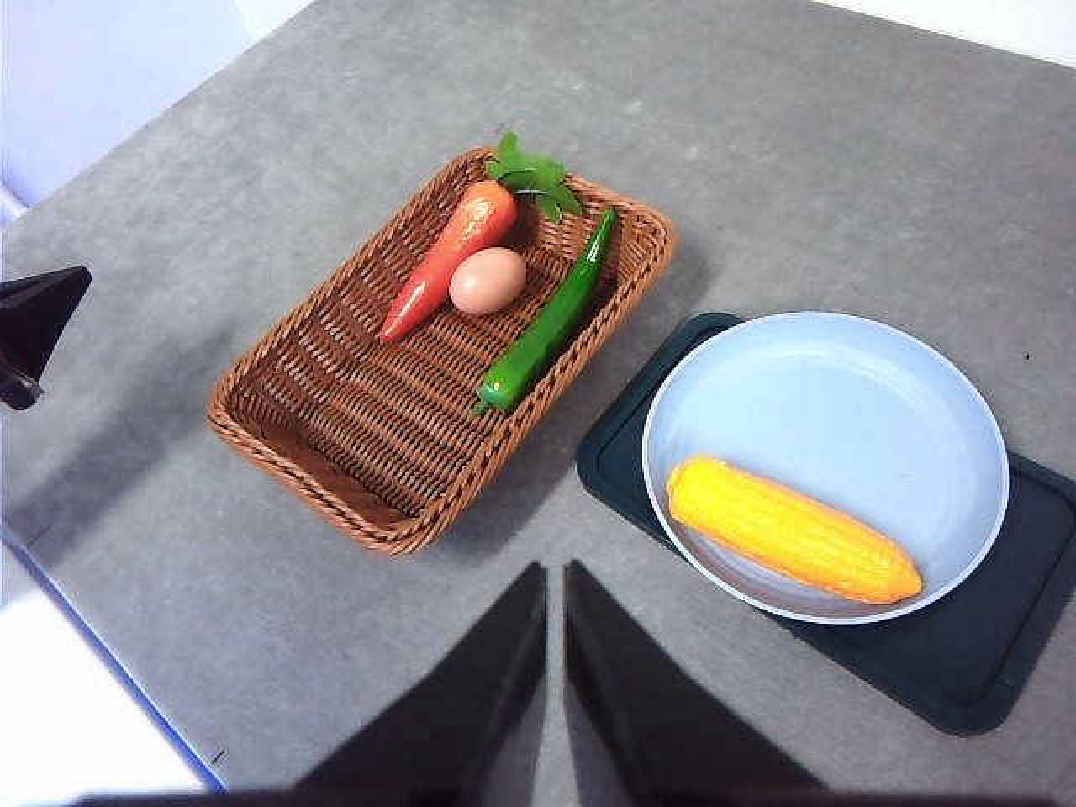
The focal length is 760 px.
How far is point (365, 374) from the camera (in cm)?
54.8
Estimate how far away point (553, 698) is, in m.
0.42
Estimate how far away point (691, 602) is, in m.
0.43
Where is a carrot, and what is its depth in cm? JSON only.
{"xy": [448, 259], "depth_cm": 54.4}
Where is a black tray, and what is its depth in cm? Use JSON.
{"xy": [986, 656], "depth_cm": 39.2}
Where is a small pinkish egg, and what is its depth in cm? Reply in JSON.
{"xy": [486, 281], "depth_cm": 52.6}
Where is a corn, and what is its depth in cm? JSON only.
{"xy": [794, 528], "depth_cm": 40.0}
